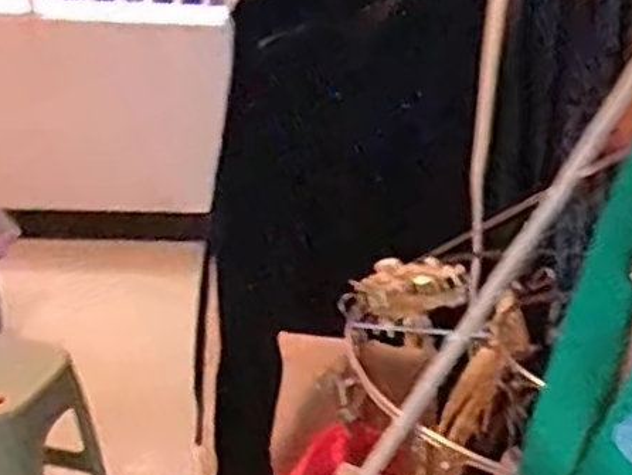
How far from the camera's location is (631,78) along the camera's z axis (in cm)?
30.4

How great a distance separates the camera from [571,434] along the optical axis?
1.019 feet

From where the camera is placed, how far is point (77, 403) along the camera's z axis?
1.963 m

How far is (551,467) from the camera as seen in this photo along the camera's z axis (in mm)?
314

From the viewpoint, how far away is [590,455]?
11.89 inches

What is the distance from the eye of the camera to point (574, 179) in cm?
31.6

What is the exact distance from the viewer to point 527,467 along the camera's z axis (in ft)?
1.052

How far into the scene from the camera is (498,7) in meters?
0.584
